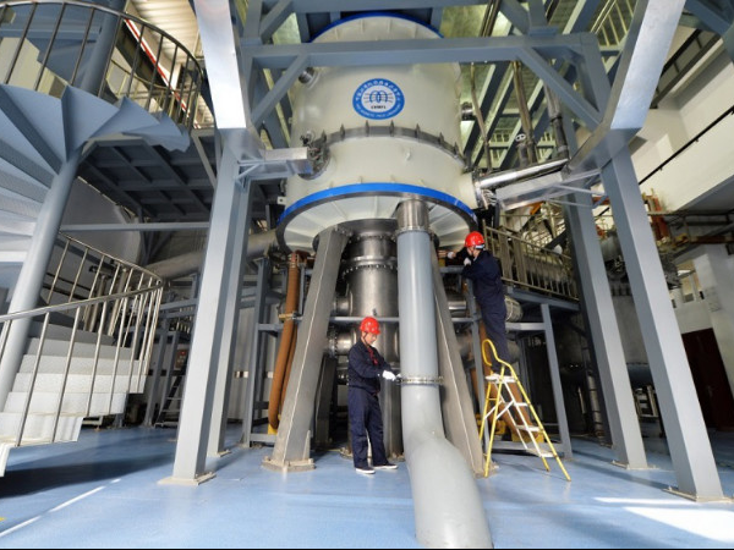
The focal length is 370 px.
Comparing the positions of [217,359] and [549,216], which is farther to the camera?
[549,216]

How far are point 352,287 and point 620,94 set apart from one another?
10.1ft

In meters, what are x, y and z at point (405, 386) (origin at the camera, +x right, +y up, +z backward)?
(0.34, -1.01, -3.34)

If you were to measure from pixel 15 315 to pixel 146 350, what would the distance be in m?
1.11

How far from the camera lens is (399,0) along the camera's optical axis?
3999mm

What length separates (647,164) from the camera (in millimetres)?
9557

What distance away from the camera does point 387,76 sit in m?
4.30

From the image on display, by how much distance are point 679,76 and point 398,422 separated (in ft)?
31.7

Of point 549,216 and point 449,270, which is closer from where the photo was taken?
point 449,270

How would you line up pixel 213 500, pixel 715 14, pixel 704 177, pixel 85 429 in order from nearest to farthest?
pixel 213 500
pixel 715 14
pixel 85 429
pixel 704 177

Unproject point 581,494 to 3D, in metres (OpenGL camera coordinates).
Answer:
(1.51, -1.55, -2.67)

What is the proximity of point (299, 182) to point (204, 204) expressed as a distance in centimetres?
481

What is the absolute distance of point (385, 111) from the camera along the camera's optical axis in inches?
163

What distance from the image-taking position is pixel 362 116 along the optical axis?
412 centimetres

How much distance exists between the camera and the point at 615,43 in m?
5.62

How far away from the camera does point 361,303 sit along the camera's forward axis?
439 centimetres

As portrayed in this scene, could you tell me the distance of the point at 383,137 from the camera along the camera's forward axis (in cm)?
402

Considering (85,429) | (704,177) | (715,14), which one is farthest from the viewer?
(704,177)

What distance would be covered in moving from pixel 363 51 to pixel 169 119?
2.36 m

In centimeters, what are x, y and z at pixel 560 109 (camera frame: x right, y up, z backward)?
(236, 203, -463)

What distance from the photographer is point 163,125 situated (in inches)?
165

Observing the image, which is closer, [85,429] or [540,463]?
[540,463]

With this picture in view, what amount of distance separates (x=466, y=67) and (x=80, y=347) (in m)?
6.55
